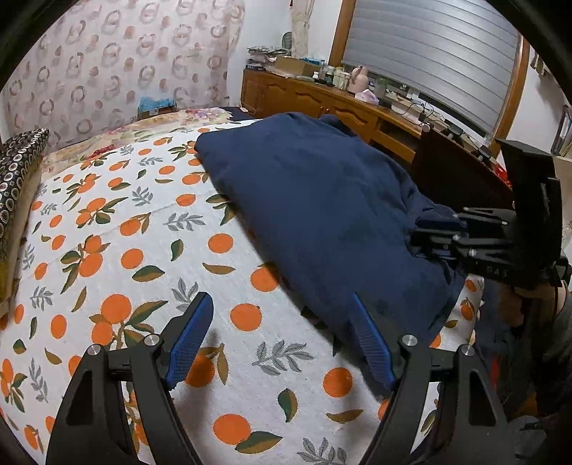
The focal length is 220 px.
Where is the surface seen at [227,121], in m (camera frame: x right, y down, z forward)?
(-0.289, -0.646, 1.056)

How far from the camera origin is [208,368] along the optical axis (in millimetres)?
111

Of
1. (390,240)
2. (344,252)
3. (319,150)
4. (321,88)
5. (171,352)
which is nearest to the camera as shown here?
(171,352)

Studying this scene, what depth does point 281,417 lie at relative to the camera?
3.86 inches

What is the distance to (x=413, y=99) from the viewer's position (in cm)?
112.2

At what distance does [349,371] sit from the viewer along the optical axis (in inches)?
4.83

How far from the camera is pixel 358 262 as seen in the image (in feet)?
0.514

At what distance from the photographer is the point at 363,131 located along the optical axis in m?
1.122

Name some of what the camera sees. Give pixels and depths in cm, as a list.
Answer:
- wooden cabinet (322, 103): 125.2 cm
- orange-print spread (142, 232): 16.5 cm
- navy garment (322, 200): 18.5 cm

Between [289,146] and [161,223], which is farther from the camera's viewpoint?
[289,146]

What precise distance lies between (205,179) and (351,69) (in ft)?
6.140

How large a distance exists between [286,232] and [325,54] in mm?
2035

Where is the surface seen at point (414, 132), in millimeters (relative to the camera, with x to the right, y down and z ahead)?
(698, -562, 899)

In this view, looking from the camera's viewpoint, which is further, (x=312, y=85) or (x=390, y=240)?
(x=312, y=85)

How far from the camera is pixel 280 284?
16.0 cm

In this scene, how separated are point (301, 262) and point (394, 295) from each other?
7.4 centimetres

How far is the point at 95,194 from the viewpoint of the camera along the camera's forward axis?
0.184 meters

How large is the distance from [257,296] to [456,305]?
0.659 ft
